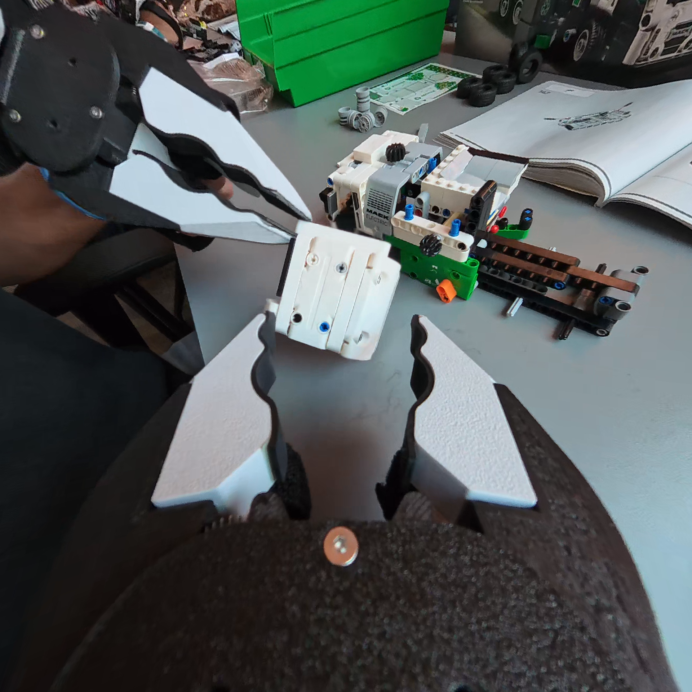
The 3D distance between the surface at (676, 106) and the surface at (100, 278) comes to 0.61 meters.
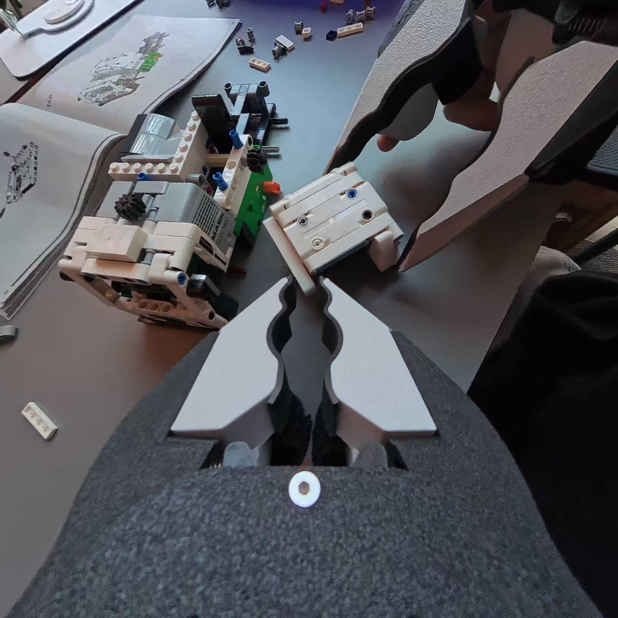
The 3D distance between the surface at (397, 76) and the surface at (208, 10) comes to 0.35 meters.
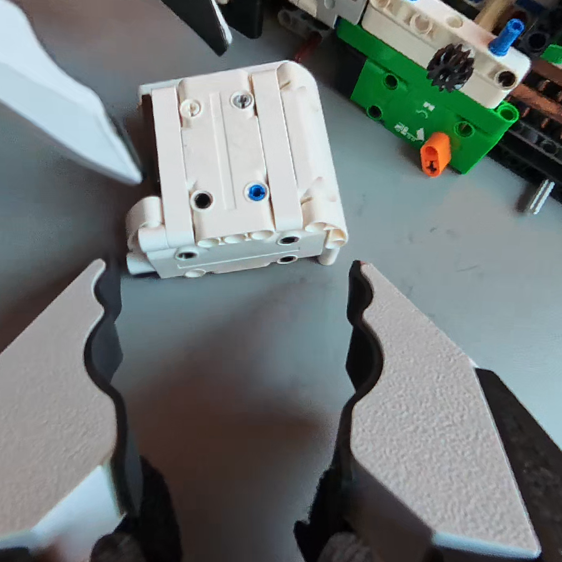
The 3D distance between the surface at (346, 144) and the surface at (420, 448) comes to 0.14 meters.
